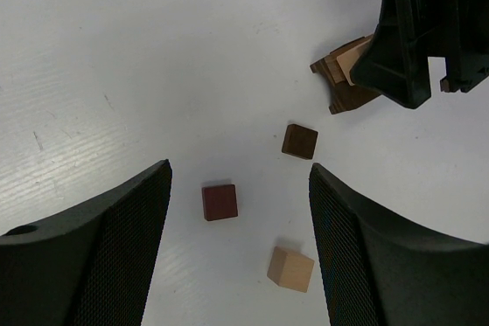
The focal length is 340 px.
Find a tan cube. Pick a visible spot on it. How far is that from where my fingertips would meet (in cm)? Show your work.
Where the fingertips would meet: at (237, 167), depth: about 14.9 cm
Tan cube: at (290, 268), depth: about 30.9 cm
Ahead = object depth - fingertip depth = 30.9 - 14.9 = 16.0 cm
Right of the fingertips: about 4.1 cm
Down from the fingertips: about 11.1 cm
Straight-line distance = sqrt(ahead^2 + right^2 + down^2) = sqrt(16.0^2 + 4.1^2 + 11.1^2) = 19.9 cm
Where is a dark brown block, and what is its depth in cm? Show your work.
Position in the image: (219, 198)
Edge pixels: (203, 204), (236, 201)
Span in the image = sqrt((236 - 203)^2 + (204 - 201)^2) = 33 px
True span: about 3.0 cm
Distance from the camera = focal length * true span / span in the image = 340 * 3.0 / 33 = 30.9 cm
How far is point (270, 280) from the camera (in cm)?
33.1
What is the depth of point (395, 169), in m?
0.39
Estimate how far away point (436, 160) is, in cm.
41.5
